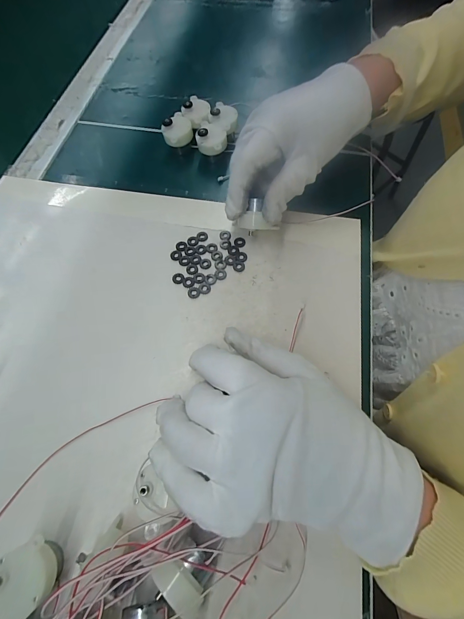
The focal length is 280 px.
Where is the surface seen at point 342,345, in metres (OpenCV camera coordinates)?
(0.090, 0.029, 0.228)

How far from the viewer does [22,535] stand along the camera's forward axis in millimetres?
180

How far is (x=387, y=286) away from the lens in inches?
9.40

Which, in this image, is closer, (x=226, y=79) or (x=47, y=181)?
(x=47, y=181)

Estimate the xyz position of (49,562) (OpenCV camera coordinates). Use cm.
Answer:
(-10.1, 14.1, 15.5)

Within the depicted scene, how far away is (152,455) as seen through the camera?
0.17 meters

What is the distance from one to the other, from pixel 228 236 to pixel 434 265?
6.56 inches

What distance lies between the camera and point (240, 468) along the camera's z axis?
0.490 feet

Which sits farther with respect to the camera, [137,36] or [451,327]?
[137,36]

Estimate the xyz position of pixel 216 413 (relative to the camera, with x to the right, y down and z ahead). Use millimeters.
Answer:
(-9, 61, 162)

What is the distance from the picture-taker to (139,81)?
36.3cm

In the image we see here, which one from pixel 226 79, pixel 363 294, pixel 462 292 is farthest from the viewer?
pixel 226 79

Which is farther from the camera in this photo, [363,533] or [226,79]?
[226,79]

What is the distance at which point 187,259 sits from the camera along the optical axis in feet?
0.85

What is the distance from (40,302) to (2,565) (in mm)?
183

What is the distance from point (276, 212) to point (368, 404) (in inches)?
6.52

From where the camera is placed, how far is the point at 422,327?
198mm

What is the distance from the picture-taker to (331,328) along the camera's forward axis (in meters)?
0.23

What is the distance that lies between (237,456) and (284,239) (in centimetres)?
19.2

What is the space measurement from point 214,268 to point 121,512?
0.19 metres

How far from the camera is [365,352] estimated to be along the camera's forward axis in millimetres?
225

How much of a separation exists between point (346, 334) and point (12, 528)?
271 millimetres

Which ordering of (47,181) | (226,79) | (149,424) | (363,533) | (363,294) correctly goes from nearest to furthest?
(363,533), (149,424), (363,294), (47,181), (226,79)
